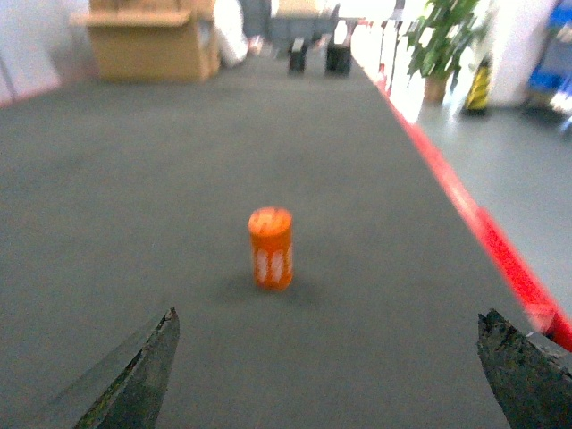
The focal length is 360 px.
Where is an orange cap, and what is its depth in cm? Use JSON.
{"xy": [270, 248], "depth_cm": 36.3}
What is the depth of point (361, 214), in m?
0.542
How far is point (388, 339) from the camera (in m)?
0.342
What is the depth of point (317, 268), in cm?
42.9
